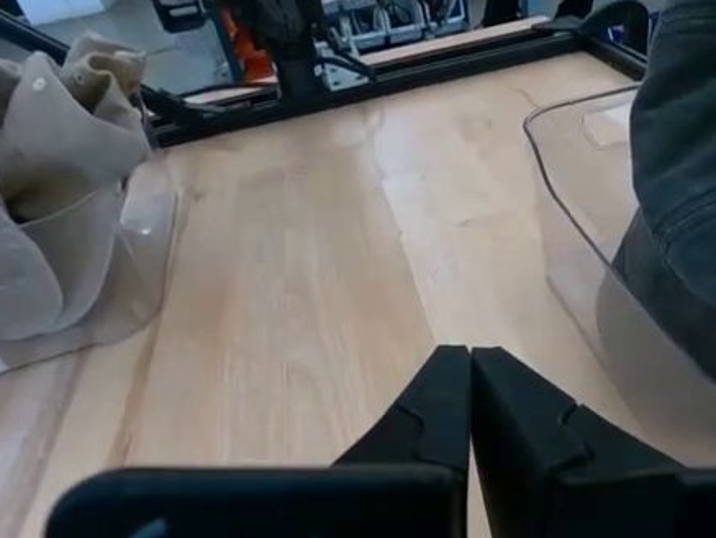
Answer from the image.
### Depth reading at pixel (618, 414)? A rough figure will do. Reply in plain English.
Pixel (618, 414) is at a depth of 26 cm.

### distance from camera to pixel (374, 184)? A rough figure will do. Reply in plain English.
Pixel (374, 184) sits 50 cm from the camera.

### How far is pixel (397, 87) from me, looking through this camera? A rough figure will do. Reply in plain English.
The estimated depth of pixel (397, 87) from the camera is 67 cm.

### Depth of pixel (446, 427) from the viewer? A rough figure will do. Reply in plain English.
The z-distance from the camera to pixel (446, 427) is 7 cm.

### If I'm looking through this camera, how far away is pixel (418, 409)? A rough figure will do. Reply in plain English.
The camera sees pixel (418, 409) at a depth of 7 cm.

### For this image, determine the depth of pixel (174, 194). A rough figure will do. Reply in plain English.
Seen from the camera, pixel (174, 194) lies at a depth of 57 cm.

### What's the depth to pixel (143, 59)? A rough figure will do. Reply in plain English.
The camera is separated from pixel (143, 59) by 44 cm.

